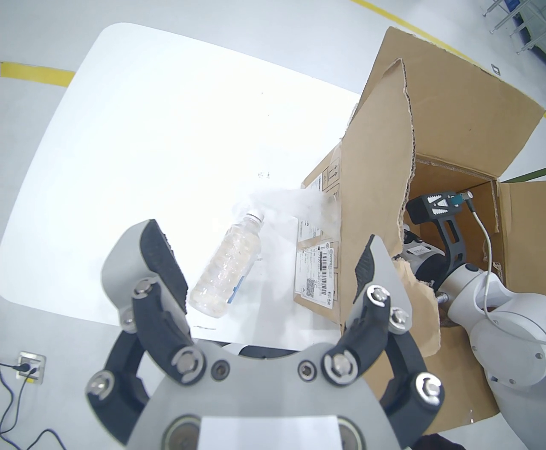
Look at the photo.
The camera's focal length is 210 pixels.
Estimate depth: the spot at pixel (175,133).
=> 38.3 cm
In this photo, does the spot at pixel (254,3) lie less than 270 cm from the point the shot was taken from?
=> yes
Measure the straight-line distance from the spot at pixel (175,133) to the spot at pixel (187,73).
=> 14.4 cm
